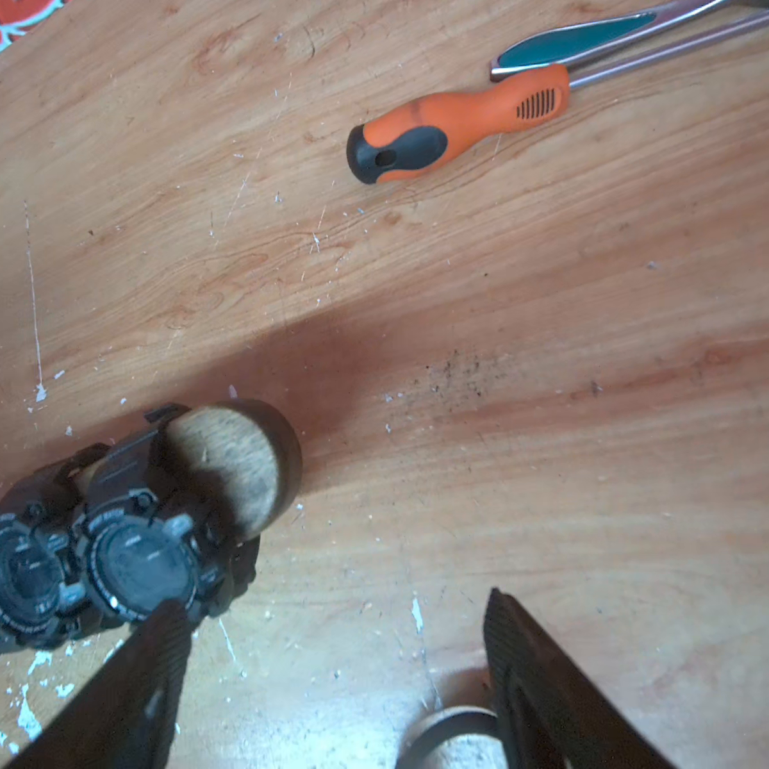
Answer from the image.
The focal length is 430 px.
(1) Does the robot need to move its hand up or down, as its camera sees things, to point at the orange-handled screwdriver at 455,127?
Solution: Up.
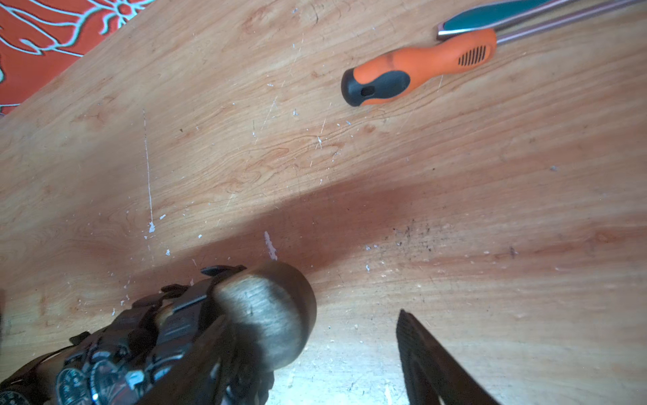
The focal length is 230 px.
(2) Does the robot need to move its hand up or down, as its camera sees things, to point at the orange-handled screwdriver at 417,70?
Solution: Up.
